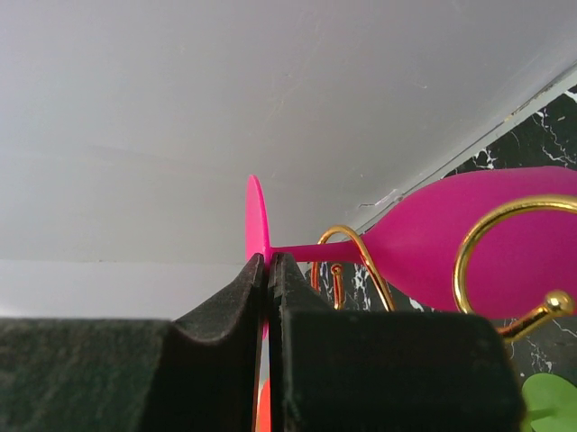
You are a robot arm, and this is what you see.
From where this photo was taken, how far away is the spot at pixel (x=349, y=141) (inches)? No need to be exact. roughly 20in
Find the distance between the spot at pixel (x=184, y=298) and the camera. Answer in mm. roughly 859mm
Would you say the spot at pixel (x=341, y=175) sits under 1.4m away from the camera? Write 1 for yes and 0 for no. 1
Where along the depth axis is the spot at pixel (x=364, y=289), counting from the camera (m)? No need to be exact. roughly 0.72m
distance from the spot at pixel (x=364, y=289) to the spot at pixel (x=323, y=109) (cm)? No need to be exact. roughly 40cm
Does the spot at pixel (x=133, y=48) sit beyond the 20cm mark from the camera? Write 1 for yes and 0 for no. 1
